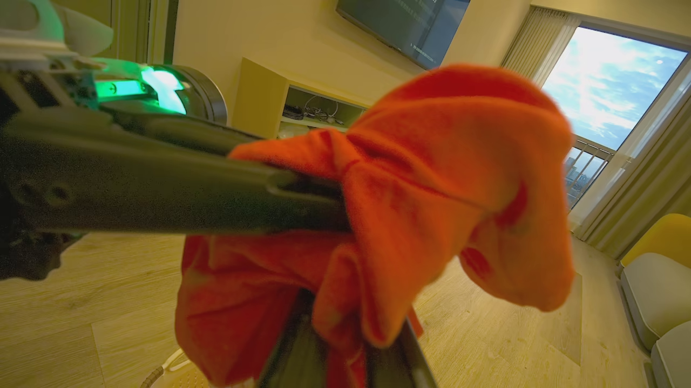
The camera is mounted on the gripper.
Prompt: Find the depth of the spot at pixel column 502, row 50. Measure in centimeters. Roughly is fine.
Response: Looks like 315 cm.

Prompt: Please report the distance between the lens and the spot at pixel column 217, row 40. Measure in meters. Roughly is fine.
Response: I'd estimate 1.21 m.

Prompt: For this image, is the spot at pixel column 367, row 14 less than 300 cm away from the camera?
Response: Yep.

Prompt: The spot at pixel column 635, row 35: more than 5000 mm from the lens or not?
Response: Nope.

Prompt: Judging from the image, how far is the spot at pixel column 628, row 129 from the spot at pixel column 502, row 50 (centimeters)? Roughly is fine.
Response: Close to 163 cm.

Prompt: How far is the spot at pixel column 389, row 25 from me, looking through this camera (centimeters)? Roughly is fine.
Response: I'd say 170 cm.

